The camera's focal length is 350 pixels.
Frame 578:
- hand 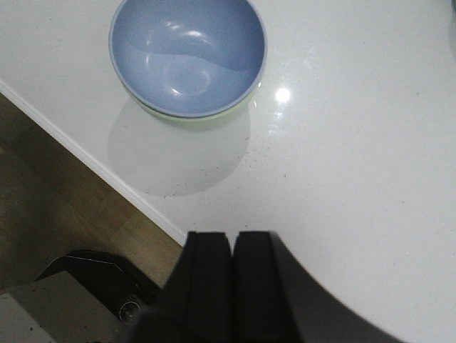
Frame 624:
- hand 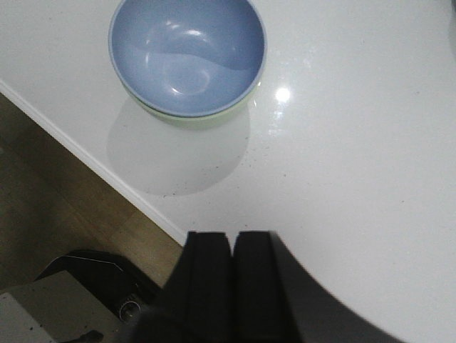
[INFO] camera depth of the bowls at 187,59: 0.358 m
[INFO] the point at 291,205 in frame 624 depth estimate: 0.327 m
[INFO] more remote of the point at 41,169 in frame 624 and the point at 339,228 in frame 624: the point at 41,169 in frame 624
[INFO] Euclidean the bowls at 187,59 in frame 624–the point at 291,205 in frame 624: 0.179 m
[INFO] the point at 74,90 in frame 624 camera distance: 0.368 m
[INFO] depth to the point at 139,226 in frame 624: 1.110 m
